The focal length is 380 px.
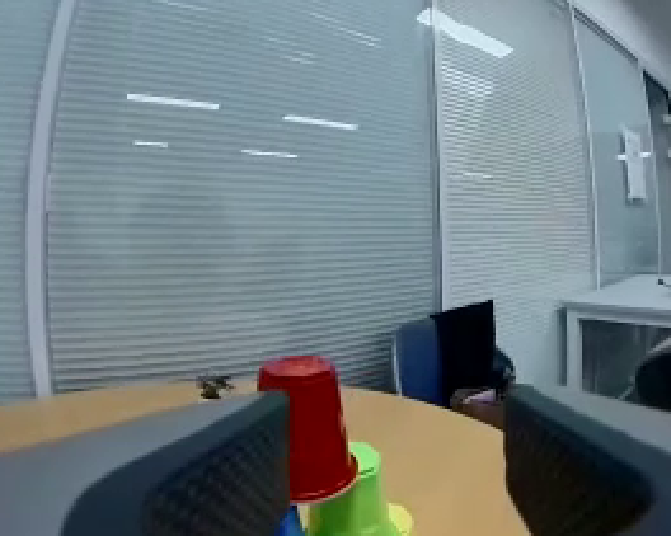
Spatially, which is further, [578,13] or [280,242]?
[578,13]

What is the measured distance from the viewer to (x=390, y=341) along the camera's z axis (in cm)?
113.4

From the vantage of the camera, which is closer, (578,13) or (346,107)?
(346,107)

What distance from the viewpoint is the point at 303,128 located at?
0.981 metres

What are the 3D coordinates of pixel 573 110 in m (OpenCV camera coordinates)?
(1.192, -0.784, 1.591)

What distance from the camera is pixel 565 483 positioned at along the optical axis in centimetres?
6.9

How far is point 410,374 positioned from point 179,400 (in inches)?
22.06

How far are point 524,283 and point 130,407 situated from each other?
4.456 ft

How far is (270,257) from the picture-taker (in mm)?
966

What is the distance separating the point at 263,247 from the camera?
95.6cm

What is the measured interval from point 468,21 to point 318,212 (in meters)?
1.010

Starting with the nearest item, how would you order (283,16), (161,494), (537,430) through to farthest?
1. (161,494)
2. (537,430)
3. (283,16)

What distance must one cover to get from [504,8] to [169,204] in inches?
61.90

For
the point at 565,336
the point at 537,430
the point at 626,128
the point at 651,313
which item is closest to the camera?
the point at 537,430

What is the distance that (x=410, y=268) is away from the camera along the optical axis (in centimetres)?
115.6

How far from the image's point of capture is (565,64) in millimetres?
1563

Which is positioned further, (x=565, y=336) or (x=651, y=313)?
(x=565, y=336)

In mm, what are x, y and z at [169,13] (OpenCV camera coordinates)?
(-431, -601, 800)

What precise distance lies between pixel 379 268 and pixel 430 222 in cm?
23.8

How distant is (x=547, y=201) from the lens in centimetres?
147.8

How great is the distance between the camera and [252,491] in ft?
0.274

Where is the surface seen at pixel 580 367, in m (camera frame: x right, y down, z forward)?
(1.076, 0.481, 1.503)

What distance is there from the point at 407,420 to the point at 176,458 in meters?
0.638
